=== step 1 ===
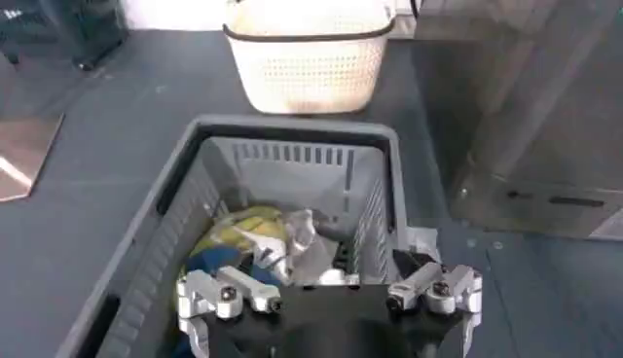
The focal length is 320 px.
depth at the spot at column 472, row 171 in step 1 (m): 0.555
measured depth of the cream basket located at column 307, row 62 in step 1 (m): 0.774
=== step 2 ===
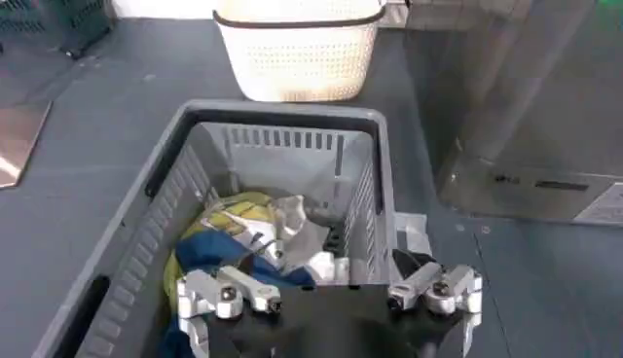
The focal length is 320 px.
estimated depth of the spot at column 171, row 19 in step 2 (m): 1.362
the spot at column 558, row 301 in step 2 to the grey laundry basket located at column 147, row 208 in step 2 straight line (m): 0.633
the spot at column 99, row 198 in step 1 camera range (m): 0.716
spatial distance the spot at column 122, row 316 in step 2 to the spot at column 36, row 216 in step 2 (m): 0.479
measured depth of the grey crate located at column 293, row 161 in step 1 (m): 0.513
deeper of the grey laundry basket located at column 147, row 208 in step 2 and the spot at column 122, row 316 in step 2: grey laundry basket located at column 147, row 208 in step 2
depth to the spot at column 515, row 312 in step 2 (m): 0.501
